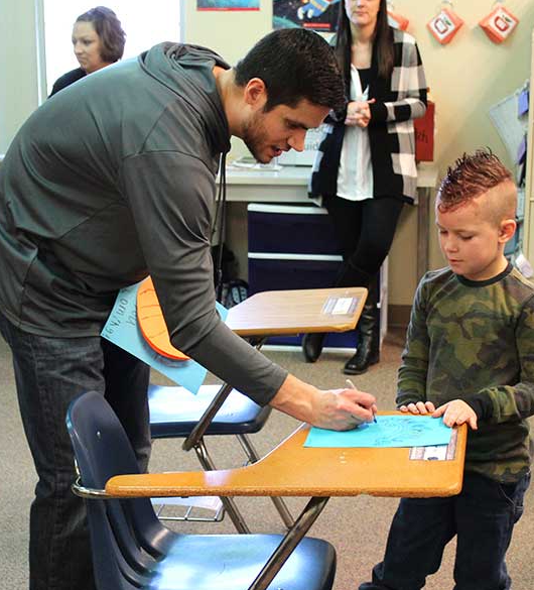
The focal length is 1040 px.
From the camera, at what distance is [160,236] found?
157cm

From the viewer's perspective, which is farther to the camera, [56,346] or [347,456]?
[56,346]

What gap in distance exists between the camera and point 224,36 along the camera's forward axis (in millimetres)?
4882

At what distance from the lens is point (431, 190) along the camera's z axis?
4.89 m

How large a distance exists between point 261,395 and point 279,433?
6.51ft

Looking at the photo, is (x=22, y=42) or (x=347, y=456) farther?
(x=22, y=42)

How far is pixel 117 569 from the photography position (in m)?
1.59

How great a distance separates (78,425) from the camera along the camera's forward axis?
1.58 meters

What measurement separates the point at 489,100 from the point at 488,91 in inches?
1.6

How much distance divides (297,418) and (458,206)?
18.1 inches

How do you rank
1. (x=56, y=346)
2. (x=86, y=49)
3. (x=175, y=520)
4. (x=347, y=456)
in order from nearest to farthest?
(x=347, y=456)
(x=56, y=346)
(x=175, y=520)
(x=86, y=49)

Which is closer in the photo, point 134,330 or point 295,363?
point 134,330

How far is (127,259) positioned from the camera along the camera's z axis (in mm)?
1791

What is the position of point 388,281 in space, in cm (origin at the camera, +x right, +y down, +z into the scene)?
(58, -6, 499)

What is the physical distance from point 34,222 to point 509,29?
345cm

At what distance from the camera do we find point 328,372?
4.28 metres

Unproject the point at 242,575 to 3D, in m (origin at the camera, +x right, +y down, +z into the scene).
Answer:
(-0.04, 0.46, 1.69)

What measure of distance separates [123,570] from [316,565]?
0.32 metres

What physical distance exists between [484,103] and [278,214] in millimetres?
1143

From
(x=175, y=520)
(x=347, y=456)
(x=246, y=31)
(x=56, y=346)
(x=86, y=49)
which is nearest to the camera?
(x=347, y=456)

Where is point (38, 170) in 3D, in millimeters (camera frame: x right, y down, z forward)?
(-385, -209, 1753)

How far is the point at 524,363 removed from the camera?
5.80 feet

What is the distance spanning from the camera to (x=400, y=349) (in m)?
4.64
